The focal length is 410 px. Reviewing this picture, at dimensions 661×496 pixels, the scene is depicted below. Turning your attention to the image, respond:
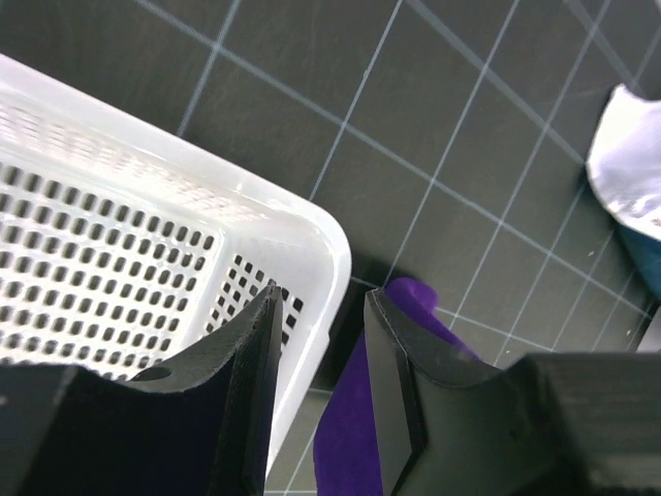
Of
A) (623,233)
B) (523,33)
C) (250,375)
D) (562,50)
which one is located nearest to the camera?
(250,375)

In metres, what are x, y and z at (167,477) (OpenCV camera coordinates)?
(-0.022, 0.030, 0.053)

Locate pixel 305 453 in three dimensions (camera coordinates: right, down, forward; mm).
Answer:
(-25, 193, 384)

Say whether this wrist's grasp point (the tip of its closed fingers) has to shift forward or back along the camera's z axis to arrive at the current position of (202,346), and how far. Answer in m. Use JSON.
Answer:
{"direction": "back", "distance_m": 0.057}

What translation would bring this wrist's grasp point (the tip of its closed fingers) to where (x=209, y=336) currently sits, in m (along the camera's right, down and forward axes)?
(-0.027, 0.003, -0.050)

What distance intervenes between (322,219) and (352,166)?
5.24 inches

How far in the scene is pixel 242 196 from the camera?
185mm

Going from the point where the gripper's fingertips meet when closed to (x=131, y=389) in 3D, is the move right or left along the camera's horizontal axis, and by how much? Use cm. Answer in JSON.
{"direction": "left", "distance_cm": 1.8}

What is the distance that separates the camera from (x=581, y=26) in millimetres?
399

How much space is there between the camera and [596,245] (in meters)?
0.521

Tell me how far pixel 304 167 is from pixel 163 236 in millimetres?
111

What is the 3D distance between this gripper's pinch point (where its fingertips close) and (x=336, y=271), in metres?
0.064

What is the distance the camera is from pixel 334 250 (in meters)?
0.209

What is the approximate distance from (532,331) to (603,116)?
0.866ft

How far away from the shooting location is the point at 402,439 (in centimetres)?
8.0

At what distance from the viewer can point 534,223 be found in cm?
44.9

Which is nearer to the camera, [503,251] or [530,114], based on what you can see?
[530,114]

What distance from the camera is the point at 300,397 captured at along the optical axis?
0.226 meters

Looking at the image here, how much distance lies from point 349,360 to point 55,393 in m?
0.352

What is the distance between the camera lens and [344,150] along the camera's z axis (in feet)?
1.033

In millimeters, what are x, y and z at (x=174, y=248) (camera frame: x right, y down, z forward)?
(-108, -1, 276)

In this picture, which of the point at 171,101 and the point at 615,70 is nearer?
the point at 171,101

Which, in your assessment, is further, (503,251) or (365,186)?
(503,251)

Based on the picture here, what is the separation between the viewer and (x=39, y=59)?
0.216 meters

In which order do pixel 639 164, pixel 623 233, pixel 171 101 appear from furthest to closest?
1. pixel 623 233
2. pixel 639 164
3. pixel 171 101

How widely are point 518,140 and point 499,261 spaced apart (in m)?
0.128

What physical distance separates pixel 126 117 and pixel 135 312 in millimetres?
165
